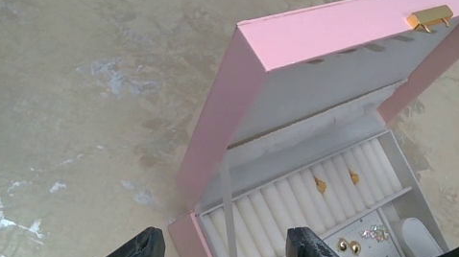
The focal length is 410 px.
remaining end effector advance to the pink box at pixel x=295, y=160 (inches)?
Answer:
6.6 inches.
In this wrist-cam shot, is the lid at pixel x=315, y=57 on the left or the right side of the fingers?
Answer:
Right.
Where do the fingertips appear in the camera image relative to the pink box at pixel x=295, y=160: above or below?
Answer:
Below.
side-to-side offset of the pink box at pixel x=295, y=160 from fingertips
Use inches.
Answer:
Right 1.8 inches.
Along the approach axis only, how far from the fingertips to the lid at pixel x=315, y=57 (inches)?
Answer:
3.1 inches.
